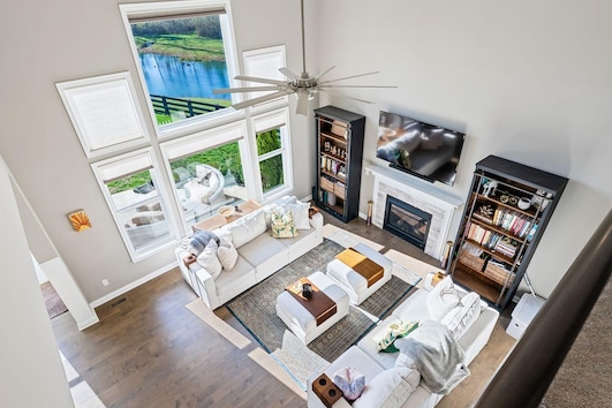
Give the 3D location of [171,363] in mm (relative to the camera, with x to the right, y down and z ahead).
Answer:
(-1815, 2156, 4665)

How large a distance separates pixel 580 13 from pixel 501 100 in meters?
1.10

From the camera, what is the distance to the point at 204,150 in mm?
5743

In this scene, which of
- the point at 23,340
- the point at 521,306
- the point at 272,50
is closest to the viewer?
the point at 23,340

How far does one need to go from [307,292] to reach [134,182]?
3.04m

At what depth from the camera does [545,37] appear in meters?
3.90

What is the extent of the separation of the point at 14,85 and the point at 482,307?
6060mm

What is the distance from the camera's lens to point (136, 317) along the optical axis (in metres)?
5.30

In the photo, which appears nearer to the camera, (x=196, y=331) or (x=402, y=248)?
(x=196, y=331)

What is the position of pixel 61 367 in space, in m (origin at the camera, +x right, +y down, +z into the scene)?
(-1.87, 1.25, 2.66)

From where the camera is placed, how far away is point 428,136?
17.2 ft

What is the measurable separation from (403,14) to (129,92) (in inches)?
155

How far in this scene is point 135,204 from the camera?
540cm

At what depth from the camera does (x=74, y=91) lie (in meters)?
4.30

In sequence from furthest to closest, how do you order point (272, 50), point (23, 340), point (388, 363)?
point (272, 50), point (388, 363), point (23, 340)

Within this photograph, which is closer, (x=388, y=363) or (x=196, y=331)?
(x=388, y=363)

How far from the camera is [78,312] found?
16.7 feet

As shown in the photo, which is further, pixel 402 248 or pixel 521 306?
pixel 402 248

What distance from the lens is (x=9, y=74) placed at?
381 cm

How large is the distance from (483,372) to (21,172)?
622 cm

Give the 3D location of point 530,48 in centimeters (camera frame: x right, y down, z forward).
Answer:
(257, -176, 405)

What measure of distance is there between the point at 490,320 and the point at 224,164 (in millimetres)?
4736

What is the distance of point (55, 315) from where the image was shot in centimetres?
539
